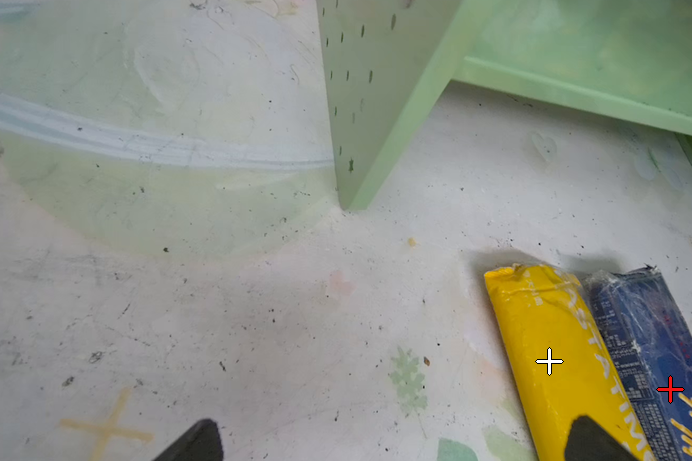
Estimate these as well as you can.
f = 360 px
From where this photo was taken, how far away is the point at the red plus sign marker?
24.0cm
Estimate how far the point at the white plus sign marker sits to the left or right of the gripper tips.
Right: 9.6cm
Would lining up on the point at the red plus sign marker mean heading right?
Yes
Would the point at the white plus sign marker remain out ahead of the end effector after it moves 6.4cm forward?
Yes
